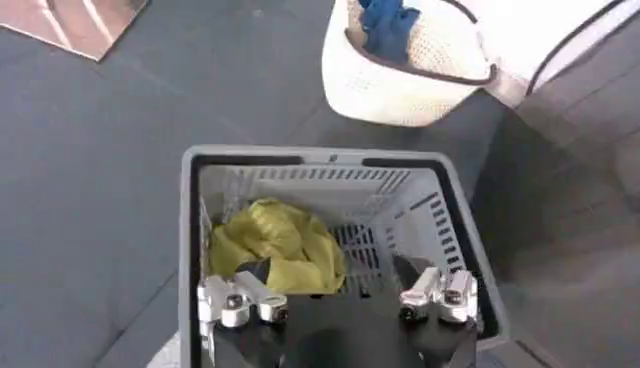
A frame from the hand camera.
Q1. Give the 3D distance separating the yellow-green cloth near (281, 255) and the point at (169, 141). Answer in a sentence.
A1. The actual distance between the yellow-green cloth near (281, 255) and the point at (169, 141) is close to 14.0 inches.

Q2. I'd like to know how much farther the point at (45, 32) is than the yellow-green cloth near (281, 255) from where the camera is. Answer in a sentence.
A2. The depth offset of the point at (45, 32) relative to the yellow-green cloth near (281, 255) is 6.9 inches.

Q3. Guess how far the point at (373, 134) is from the lens. Answer in a sentence.
A3. Along the camera's viewing axis, the point at (373, 134) is 34.8 inches out.

Q4. What's the distance to the point at (429, 50) from the camera position? Answer in a sentence.
A4. The depth of the point at (429, 50) is 39.0 inches.

Q5. What's the camera's distance to the point at (446, 140)? Answer in a sentence.
A5. The camera depth at the point at (446, 140) is 38.1 inches.

Q6. Measure how far the point at (373, 134) and the point at (45, 32) are from each other. Answer in a sentence.
A6. The vector from the point at (373, 134) to the point at (45, 32) has a length of 31.0 inches.

Q7. Give me the range from the camera to the point at (169, 141). Answer in a sentence.
A7. The range from the camera to the point at (169, 141) is 27.0 inches.

Q8. Looking at this photo, what's the depth of the point at (25, 218)? Answer in a sentence.
A8. In this image, the depth of the point at (25, 218) is roughly 21.5 inches.

